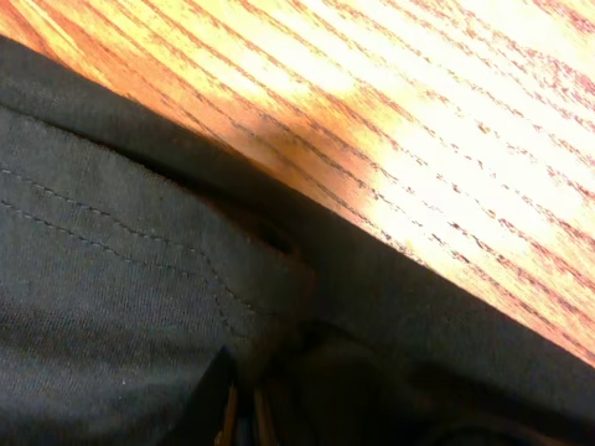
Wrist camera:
The separation between the fingertips and the black fabric at (403, 310) measures 44 mm.
